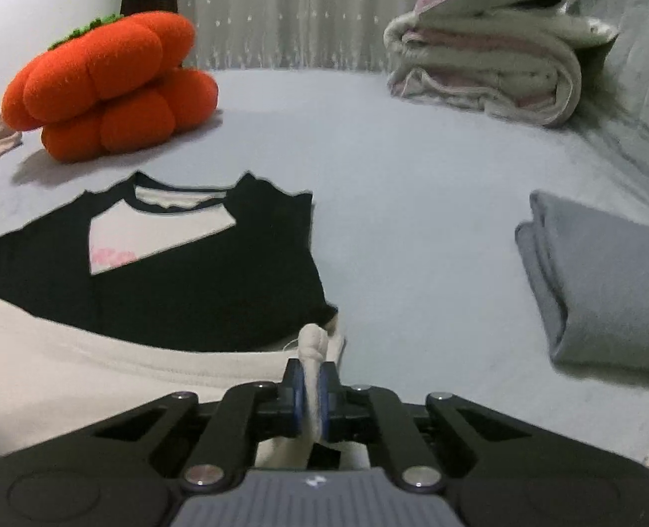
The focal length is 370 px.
how far is the point at (234,95) from the point at (377,242) in real life
In cm, please. Reply in plain English. It comes to 73.4 centimeters.
how far is the point at (450,153) from the point at (432,167) in real life
In cm, please. Reply in plain English. It comes to 7.4 centimeters.
how far is the point at (74,358) from the point at (361,224) in real life
In cm, please. Reply in plain English. It comes to 25.5 centimeters.
Would you say the point at (357,26) or the point at (361,224) is farther from the camera? Reply in plain English. I think the point at (357,26).
The point at (74,358) and the point at (450,153): how much farther off is the second one? In cm, please. Reply in plain English. Estimated 33.6 centimeters.
How far away from the viewer does the point at (432,167) sit? In cm, please. Reply in plain English. Depth: 45.3 centimeters.
Relative to the camera, is the point at (234,95) farther off than the point at (377,242)? Yep.
